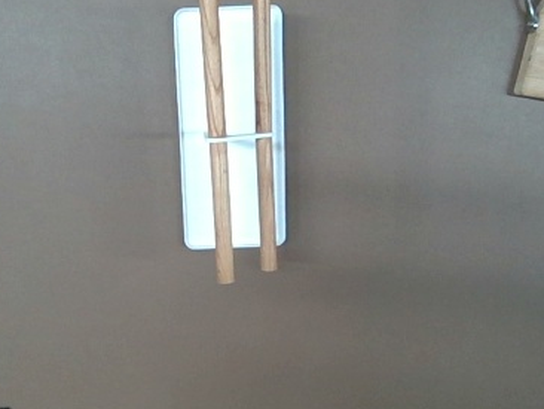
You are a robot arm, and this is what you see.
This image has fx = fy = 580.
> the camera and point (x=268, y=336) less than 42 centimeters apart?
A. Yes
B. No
B. No
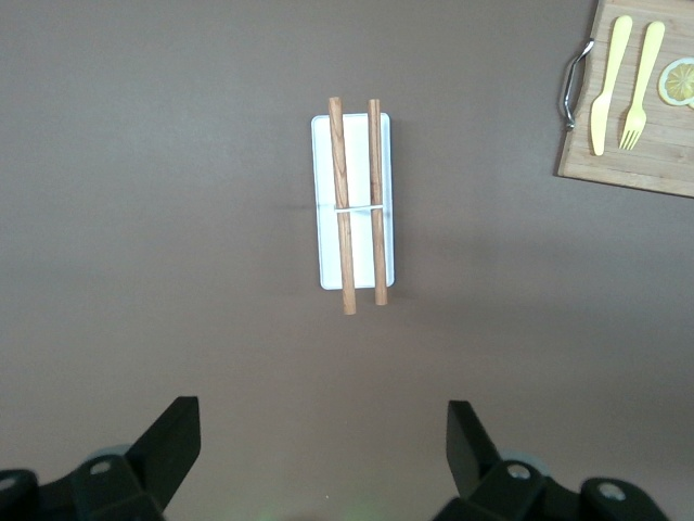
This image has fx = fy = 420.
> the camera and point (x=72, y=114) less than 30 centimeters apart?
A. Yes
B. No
B. No
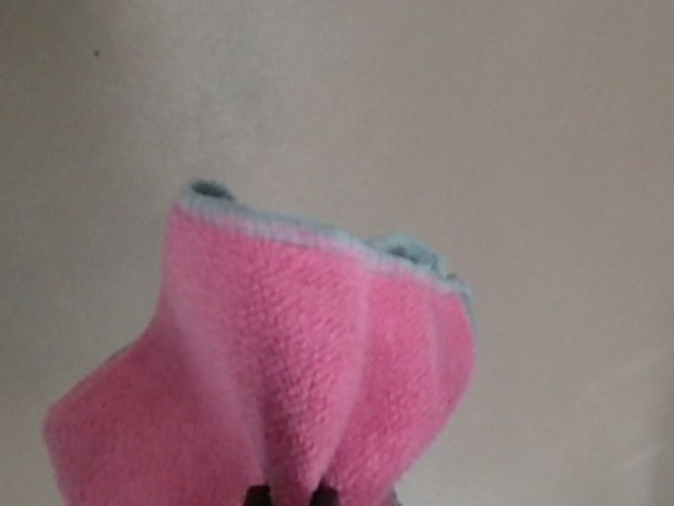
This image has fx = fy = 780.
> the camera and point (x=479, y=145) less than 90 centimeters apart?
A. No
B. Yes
B. Yes
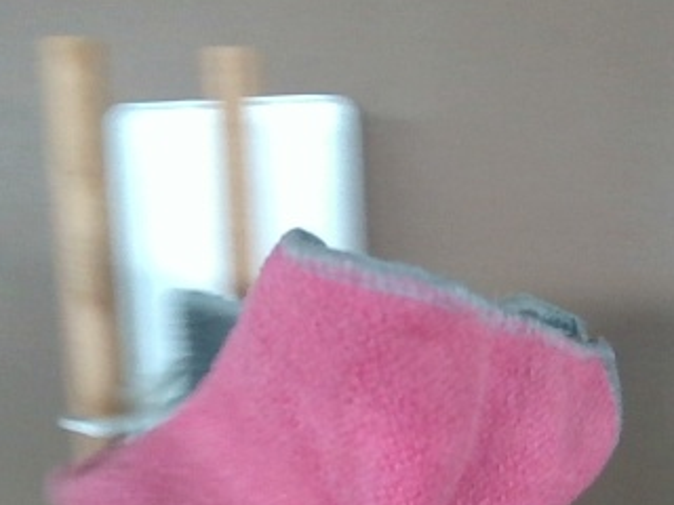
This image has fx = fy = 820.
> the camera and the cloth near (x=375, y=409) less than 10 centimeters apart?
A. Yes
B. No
B. No
